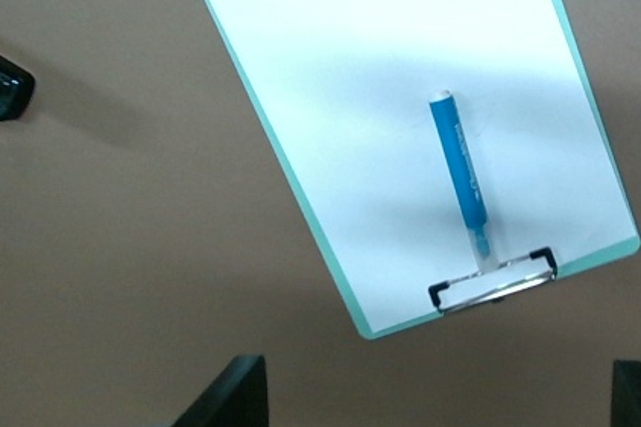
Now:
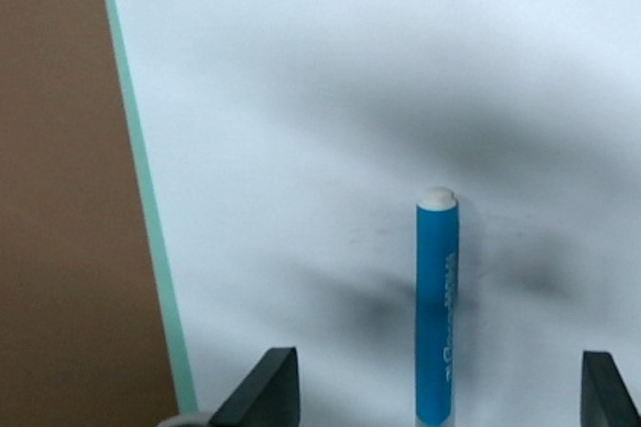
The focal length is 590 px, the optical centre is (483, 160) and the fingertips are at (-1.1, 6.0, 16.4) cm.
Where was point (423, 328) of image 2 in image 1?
[454, 172]
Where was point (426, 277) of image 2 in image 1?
[446, 140]
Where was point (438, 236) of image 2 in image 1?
[445, 114]
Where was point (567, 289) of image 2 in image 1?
[533, 128]
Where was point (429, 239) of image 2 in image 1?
[441, 117]
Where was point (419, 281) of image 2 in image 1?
[443, 144]
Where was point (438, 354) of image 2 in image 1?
[467, 185]
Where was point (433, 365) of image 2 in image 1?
[467, 192]
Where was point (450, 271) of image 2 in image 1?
[459, 134]
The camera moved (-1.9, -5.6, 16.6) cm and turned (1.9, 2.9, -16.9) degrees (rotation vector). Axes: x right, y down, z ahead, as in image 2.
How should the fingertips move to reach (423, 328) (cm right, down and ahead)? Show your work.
In image 1: (454, 172)
Lens distortion: small
Without the rotation = (454, 172) rotated by (-1.9, -2.9, 16.9) degrees = (419, 178)
Parallax in y = 178 - 328 = -150 px
Pixels from centre = 178 - 160 = 18 px
Depth = (focal length * move down - pixels from centre * move ahead) / parallax = (590 * (-5.6) - 18 * 16.6) / (-150) = (-3304 - 298.8) / (-150) = -3602.8 / (-150) = 24.0 cm
Right of the camera = (x - centre x) * depth / focal length = (423 - 483) * 24.0 / 590 = -2.4 cm
Down from the camera = (y - centre y) * depth / focal length = (328 - 160) * 24.0 / 590 = 6.8 cm
From the fingertips = (right, down, depth) - fingertips = (-2.4, 6.8, 24.0) - (-1.1, 6.0, 16.4) = (-1.3, 0.8, 7.6) cm
Between the fingers? no
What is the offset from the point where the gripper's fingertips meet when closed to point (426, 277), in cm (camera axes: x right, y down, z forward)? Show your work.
In image 1: (446, 140)
Lens distortion: small
Without the rotation = (446, 140) rotated by (-1.9, -2.9, 16.9) degrees = (421, 145)
Parallax in y = 145 - 277 = -132 px
Pixels from centre = 145 - 160 = -15 px
Depth = (focal length * move down - pixels from centre * move ahead) / parallax = (590 * (-5.6) - (-15) * 16.6) / (-132) = (-3304 - (-249)) / (-132) = -3055 / (-132) = 23.1 cm
Right of the camera = (x - centre x) * depth / focal length = (426 - 483) * 23.1 / 590 = -2.2 cm
Down from the camera = (y - centre y) * depth / focal length = (277 - 160) * 23.1 / 590 = 4.6 cm
From the fingertips = (right, down, depth) - fingertips = (-2.2, 4.6, 23.1) - (-1.1, 6.0, 16.4) = (-1.1, -1.4, 6.7) cm
Between the fingers? no
